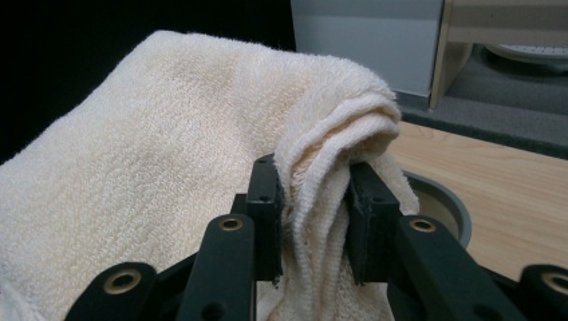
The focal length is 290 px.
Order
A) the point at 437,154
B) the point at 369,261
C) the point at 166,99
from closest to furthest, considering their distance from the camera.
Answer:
the point at 369,261 < the point at 166,99 < the point at 437,154

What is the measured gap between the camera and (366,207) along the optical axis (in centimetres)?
7.6

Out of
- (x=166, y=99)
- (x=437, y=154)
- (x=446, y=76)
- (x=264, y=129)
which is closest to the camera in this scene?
(x=264, y=129)

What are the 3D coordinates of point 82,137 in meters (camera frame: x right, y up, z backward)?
(-0.081, 0.009, -0.116)

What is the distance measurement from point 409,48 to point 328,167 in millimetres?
1355

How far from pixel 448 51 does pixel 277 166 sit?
4.623ft

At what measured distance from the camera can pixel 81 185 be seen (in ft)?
0.355

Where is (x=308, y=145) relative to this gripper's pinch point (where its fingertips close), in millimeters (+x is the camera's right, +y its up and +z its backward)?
(-2, 11, 30)

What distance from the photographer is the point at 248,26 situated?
124.8cm

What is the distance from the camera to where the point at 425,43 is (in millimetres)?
1191

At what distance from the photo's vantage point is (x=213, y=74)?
12.0 centimetres

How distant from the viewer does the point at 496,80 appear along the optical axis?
1.419m

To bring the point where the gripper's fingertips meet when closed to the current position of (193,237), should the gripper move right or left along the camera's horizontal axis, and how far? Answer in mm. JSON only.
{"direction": "left", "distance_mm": 42}

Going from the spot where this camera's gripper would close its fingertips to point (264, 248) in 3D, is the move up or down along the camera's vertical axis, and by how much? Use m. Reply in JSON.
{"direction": "down", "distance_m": 0.017}

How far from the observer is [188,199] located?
0.114 meters

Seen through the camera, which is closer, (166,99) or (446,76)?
(166,99)

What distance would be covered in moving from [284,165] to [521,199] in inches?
11.88

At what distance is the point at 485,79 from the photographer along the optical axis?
1444 millimetres

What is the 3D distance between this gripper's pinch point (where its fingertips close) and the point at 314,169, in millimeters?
32

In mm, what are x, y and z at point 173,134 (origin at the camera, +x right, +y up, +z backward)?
(-44, 10, -117)

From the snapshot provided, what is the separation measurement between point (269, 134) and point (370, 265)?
2.06 inches

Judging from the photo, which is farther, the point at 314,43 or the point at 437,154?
the point at 314,43

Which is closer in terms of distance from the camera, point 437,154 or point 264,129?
point 264,129

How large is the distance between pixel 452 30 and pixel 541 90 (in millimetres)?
570

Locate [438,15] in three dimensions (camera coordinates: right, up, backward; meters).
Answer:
(0.594, 0.555, -1.105)

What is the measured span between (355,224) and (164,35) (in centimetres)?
12.3

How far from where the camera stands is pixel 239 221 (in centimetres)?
7.2
